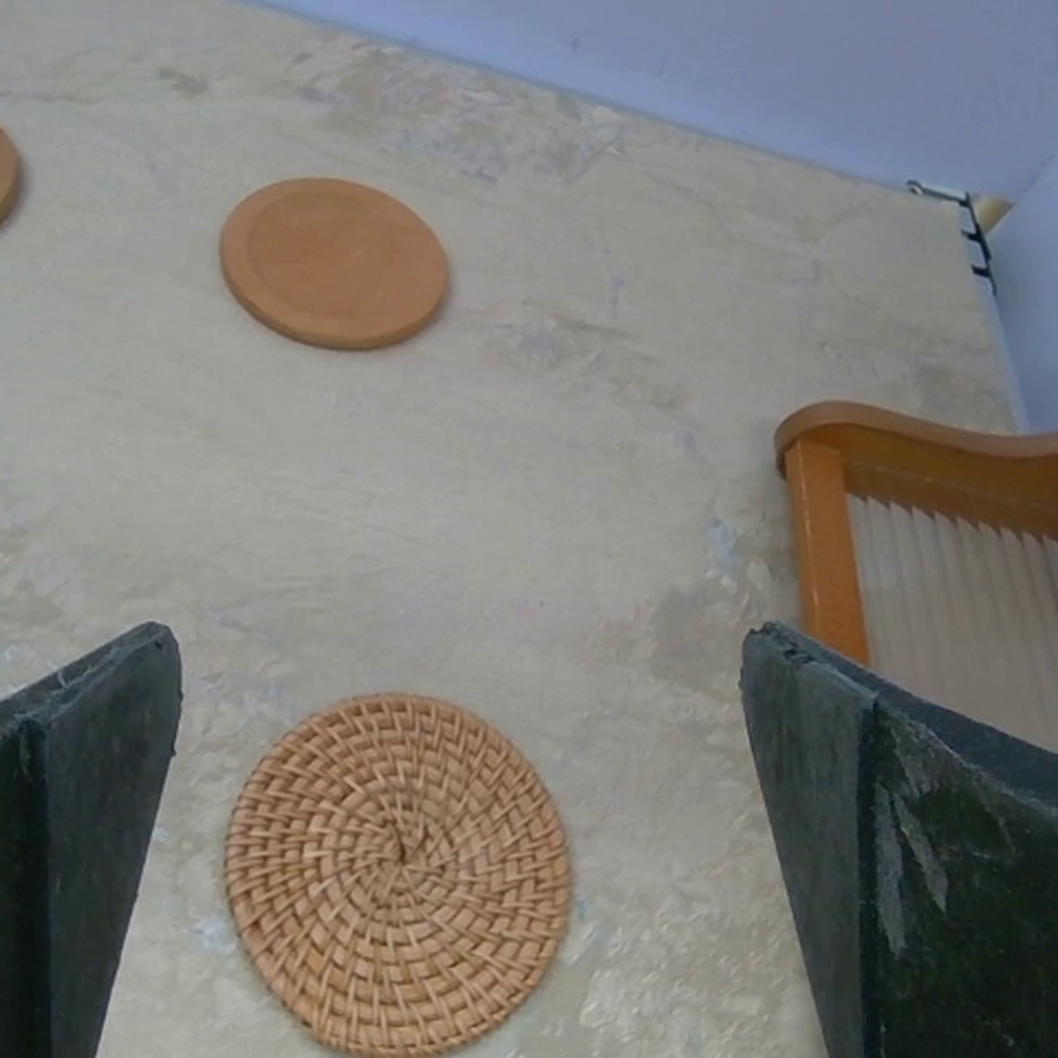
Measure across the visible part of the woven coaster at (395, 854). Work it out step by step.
Real size: about 9.4 cm
Edge pixels: (255, 960), (542, 788)
Apparent size = sqrt((542 - 255)^2 + (960 - 788)^2) = 335 px
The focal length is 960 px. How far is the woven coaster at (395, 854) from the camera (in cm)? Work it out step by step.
Depth = focal length * real size / apparent size = 960 * 9.4 / 335 = 26.9 cm
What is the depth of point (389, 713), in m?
0.291
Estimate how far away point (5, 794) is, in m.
0.094
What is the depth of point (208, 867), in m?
0.261
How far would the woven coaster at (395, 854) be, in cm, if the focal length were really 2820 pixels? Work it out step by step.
Depth = focal length * real size / apparent size = 2820 * 9.4 / 335 = 79.1 cm
